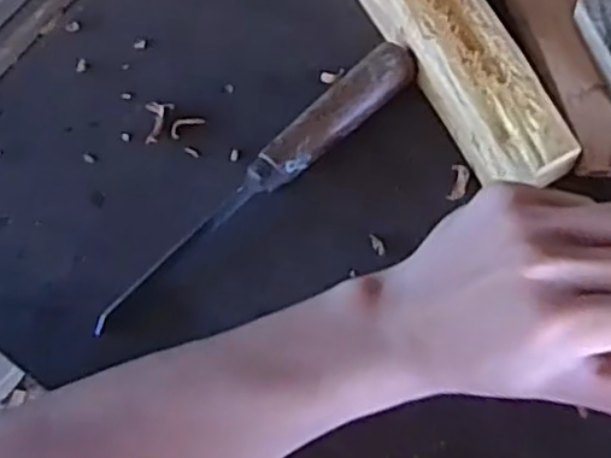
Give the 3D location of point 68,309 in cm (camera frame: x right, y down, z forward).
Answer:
(-13.3, 4.4, 43.6)

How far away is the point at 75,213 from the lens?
1.495ft

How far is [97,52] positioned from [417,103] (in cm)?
21.2

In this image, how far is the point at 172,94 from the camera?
1.586 feet

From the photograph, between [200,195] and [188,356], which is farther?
[200,195]

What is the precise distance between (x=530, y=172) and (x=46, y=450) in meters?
0.276

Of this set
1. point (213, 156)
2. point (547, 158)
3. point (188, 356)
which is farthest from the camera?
point (213, 156)

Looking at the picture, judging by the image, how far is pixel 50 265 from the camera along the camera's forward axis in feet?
1.473

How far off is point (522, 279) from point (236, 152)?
228mm

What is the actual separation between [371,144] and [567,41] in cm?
13.7

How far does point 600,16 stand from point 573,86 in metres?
0.043

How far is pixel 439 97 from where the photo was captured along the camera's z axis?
1.507 feet

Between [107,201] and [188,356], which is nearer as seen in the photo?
[188,356]

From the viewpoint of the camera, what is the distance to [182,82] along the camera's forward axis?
48.8 centimetres

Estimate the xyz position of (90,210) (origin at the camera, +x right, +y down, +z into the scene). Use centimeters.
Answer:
(-12.7, -1.2, 45.5)

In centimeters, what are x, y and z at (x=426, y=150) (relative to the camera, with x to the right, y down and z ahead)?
(7.2, -4.8, 46.0)

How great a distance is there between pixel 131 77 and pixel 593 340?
33.2 cm

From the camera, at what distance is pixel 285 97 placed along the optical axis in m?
0.481

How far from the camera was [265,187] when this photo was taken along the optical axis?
444 millimetres

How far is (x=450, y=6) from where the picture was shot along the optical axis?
0.460 meters

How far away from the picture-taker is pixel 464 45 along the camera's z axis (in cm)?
44.7

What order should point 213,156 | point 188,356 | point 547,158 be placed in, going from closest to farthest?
point 188,356, point 547,158, point 213,156
